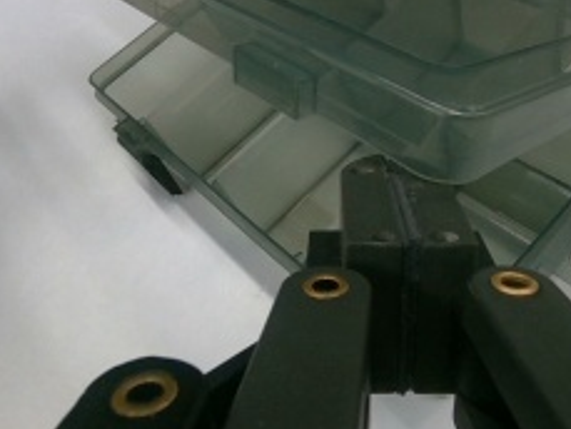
Depth-wise, which is further back, point x=335, y=410 or point x=320, y=260?
point x=320, y=260
Give me the depth of point x=33, y=243.
26.4cm
From the camera, how far is point x=315, y=288?
7.9cm
